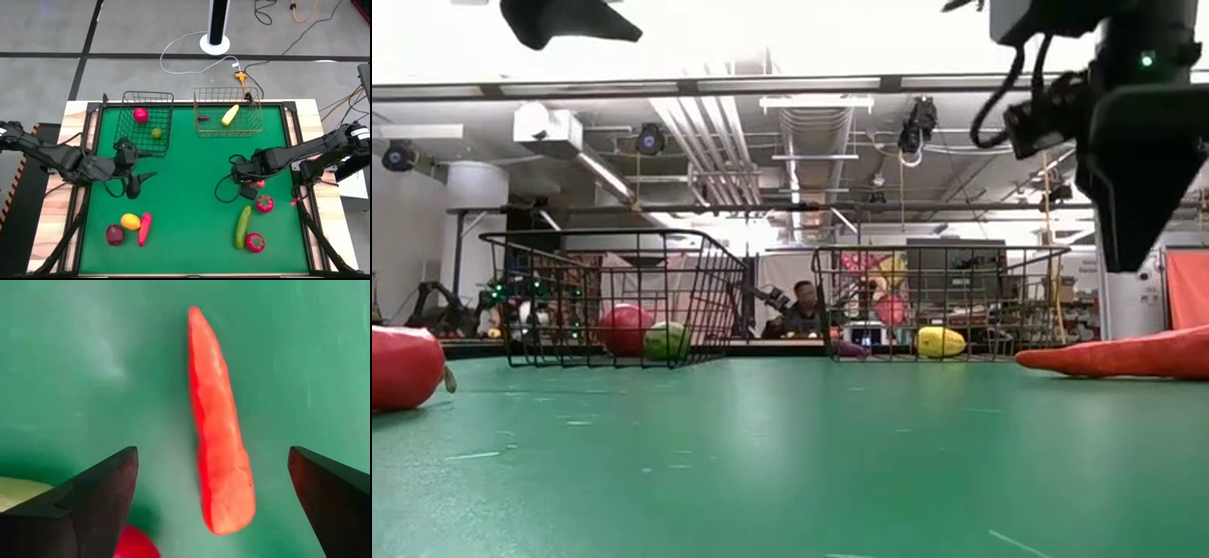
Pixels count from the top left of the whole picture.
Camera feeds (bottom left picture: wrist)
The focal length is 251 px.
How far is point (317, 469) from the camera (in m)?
0.092
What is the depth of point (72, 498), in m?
0.063
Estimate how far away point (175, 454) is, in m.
0.185
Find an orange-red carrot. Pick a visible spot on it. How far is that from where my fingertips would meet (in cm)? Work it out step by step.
Where the fingertips would meet: pixel (221, 460), depth ≈ 10.9 cm
Orange-red carrot: pixel (216, 465), depth ≈ 15.5 cm
Forward = object depth − fingertip depth = 15.5 − 10.9 = 4.6 cm
Right of the fingertips ≈ 0.1 cm
Down from the fingertips ≈ 1.1 cm
Straight-line distance = √(forward² + right² + down²) = √(4.6² + 0.1² + 1.1²) = 4.7 cm
